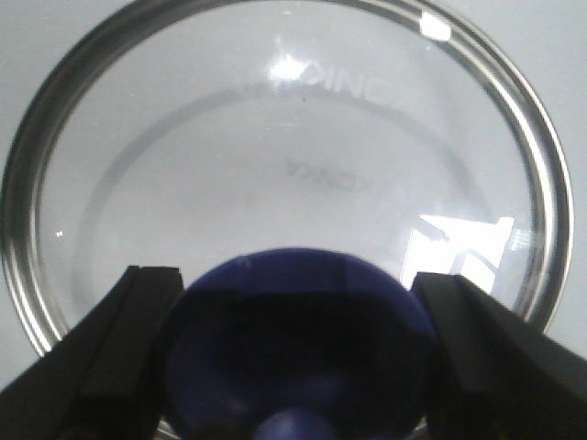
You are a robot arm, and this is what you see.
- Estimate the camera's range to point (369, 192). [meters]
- It's about 0.171 m away.
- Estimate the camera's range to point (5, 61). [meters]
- It's about 0.158 m away.
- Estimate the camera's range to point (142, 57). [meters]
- It's about 0.159 m away.
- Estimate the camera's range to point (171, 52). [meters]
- It's about 0.158 m away.
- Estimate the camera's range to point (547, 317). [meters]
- It's about 0.165 m away.
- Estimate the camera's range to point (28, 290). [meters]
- It's about 0.156 m away.
